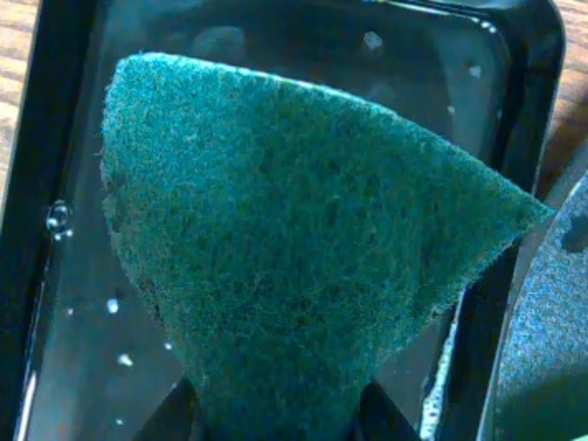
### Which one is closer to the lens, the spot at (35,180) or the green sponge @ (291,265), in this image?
green sponge @ (291,265)

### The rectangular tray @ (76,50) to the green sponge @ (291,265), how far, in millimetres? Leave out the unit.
180

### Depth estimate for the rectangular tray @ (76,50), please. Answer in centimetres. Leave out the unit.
20.9

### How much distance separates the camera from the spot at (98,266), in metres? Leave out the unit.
0.230

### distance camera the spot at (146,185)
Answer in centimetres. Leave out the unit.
7.4

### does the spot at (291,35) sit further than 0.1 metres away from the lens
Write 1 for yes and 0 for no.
1

